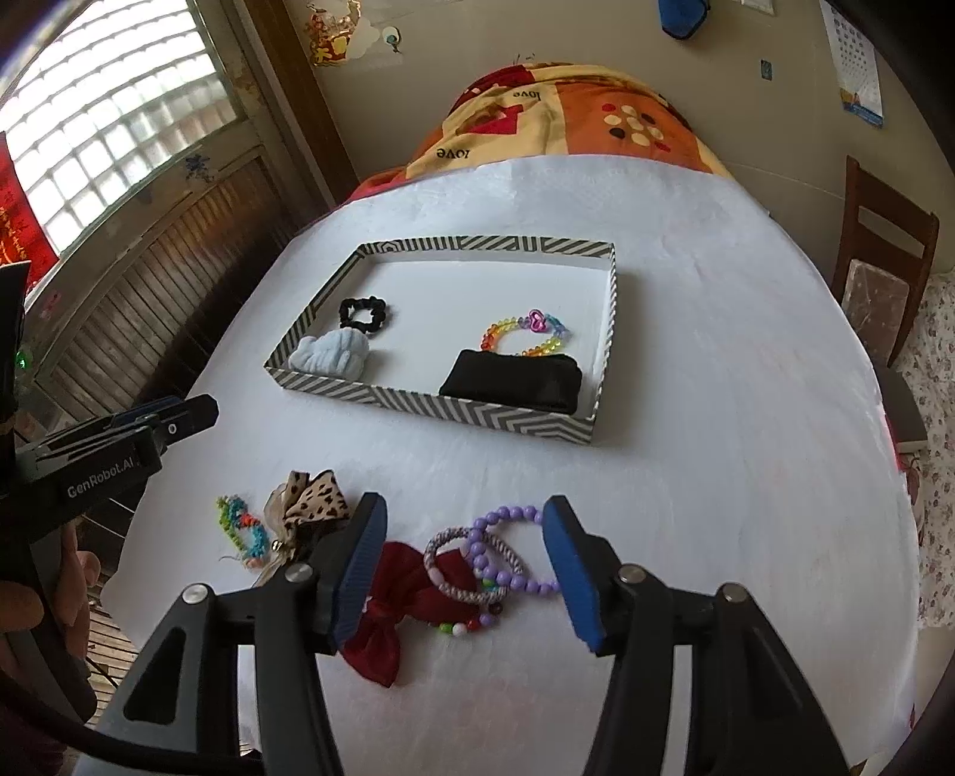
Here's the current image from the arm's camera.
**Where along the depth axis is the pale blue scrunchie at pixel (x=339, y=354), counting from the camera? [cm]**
The camera is 33.1 centimeters from the pale blue scrunchie at pixel (x=339, y=354).

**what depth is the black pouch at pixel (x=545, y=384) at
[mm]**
265 millimeters.

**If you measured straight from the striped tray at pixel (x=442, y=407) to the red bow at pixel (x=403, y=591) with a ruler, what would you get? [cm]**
It's about 14.0 centimeters.

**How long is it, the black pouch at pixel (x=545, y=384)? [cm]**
I'd say 10.3 centimeters.

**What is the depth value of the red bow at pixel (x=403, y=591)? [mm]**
It's roughly 206 millimeters from the lens.

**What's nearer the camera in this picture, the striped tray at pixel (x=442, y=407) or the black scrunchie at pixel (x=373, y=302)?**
It looks like the striped tray is nearer.

